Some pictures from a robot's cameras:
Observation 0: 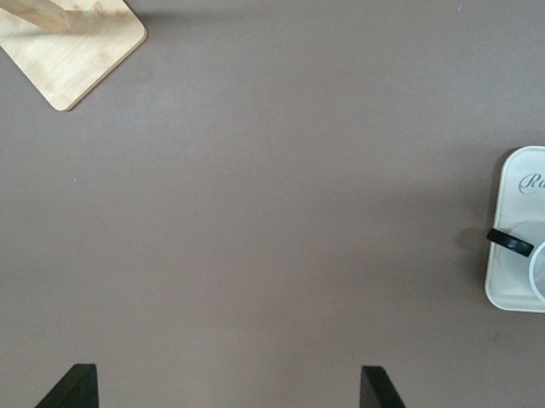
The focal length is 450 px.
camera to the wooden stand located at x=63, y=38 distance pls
56.9 cm.
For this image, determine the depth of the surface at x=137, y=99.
58.7 cm.
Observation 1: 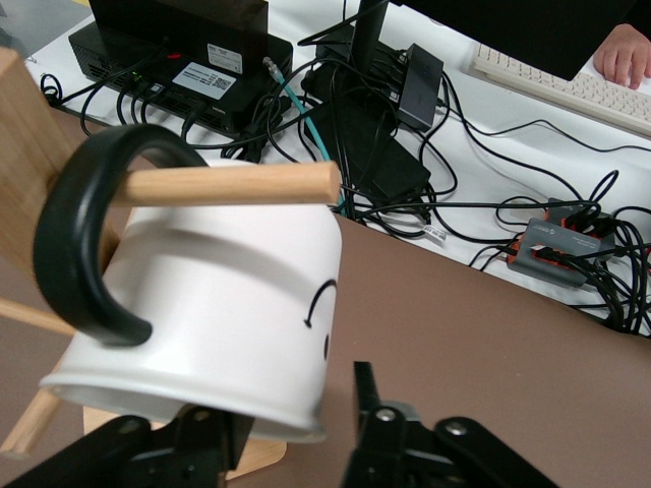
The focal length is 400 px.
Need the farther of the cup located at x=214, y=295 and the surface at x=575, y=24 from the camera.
The surface at x=575, y=24.
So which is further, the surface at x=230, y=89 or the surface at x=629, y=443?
The surface at x=230, y=89.
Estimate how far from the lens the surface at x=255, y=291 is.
12.3 cm.
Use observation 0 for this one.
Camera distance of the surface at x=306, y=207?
60.3 cm.
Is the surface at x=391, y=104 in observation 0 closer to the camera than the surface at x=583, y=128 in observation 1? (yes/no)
Yes.
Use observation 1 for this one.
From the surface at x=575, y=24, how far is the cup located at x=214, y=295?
54.1 cm.
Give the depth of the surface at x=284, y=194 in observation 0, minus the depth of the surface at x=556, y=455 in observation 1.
21.3 cm.
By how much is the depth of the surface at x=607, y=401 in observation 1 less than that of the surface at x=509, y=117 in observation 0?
15.9 cm.
